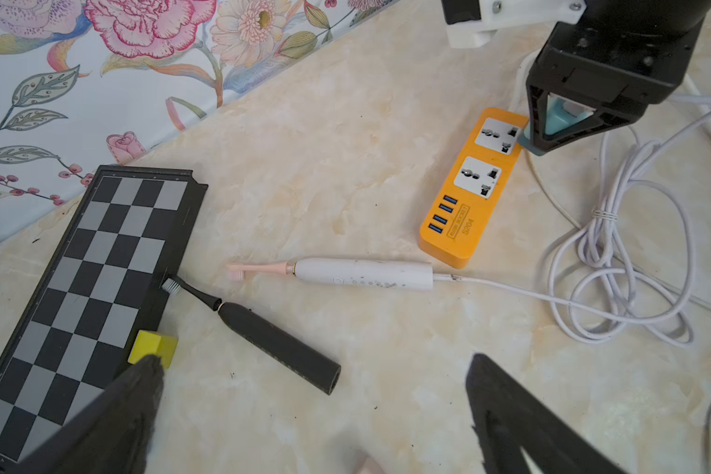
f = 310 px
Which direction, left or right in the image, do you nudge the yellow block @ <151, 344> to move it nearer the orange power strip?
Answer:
Right
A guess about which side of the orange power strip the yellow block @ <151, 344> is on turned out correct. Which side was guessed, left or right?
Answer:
Left
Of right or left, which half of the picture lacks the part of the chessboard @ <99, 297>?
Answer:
Right
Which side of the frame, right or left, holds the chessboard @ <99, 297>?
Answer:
Left
